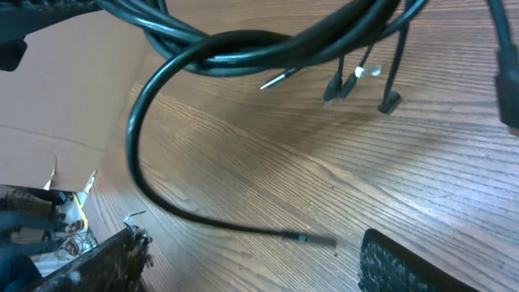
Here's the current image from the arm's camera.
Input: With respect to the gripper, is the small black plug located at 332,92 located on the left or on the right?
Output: right
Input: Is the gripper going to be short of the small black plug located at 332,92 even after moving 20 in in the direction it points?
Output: no
